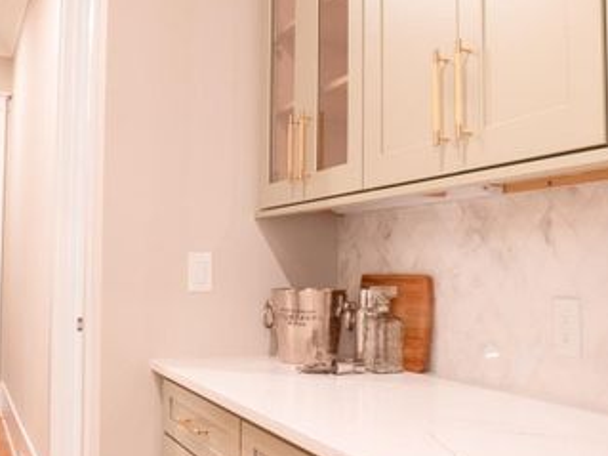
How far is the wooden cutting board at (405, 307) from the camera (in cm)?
211.5
